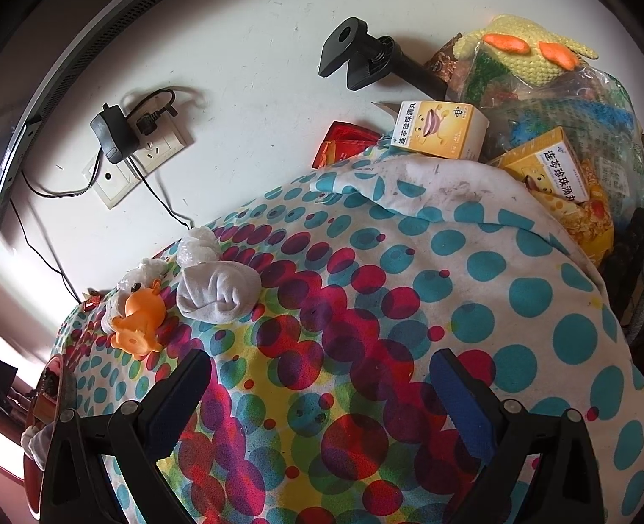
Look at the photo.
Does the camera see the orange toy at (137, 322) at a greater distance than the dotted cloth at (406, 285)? yes
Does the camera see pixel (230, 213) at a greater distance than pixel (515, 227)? yes
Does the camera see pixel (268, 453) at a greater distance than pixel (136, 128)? no
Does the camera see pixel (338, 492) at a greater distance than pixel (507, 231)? no
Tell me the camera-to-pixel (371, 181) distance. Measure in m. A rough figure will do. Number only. 0.20
